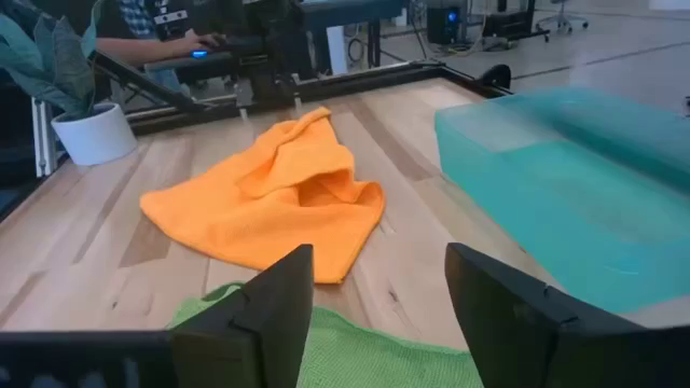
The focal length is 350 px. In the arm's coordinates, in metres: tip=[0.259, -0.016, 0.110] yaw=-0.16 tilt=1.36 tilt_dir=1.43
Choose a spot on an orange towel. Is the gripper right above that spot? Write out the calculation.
Orange towel: at (278, 198)
Spot straight below the gripper: below the picture
Offset right in the picture ≈ -0.092 m
Offset up in the picture ≈ 0.220 m
Picture right, in the arm's axes = (cos(yaw), sin(yaw)) = (cos(-0.16), sin(-0.16)) = (0.987, -0.159)
Picture up, in the arm's axes = (-sin(yaw), cos(yaw)) = (0.159, 0.987)
Move = offset right × picture right + offset up × picture up = -0.092 × (0.987, -0.159) + 0.220 × (0.159, 0.987) = (-0.056, 0.232) m
Target = tip + move = (0.259, -0.016) + (-0.056, 0.232) = (0.203, 0.216) m
Distance to move = √((-0.056)² + 0.232²) = 0.239 m
Lined up (within 0.02 m)? 0.239 ≥ 0.02, so no
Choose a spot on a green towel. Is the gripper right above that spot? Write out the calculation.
Green towel: at (358, 357)
Spot straight below the gripper: below the picture
Offset right in the picture ≈ -0.014 m
Offset up in the picture ≈ 0.051 m
Picture right, in the arm's axes = (cos(yaw), sin(yaw)) = (cos(-0.16), sin(-0.16)) = (0.987, -0.159)
Picture up, in the arm's axes = (-sin(yaw), cos(yaw)) = (0.159, 0.987)
Move = offset right × picture right + offset up × picture up = -0.014 × (0.987, -0.159) + 0.051 × (0.159, 0.987) = (-0.006, 0.053) m
Target = tip + move = (0.259, -0.016) + (-0.006, 0.053) = (0.253, 0.037) m
Distance to move = √((-0.006)² + 0.053²) = 0.053 m
Lined up (within 0.02 m)? 0.053 ≥ 0.02, so no
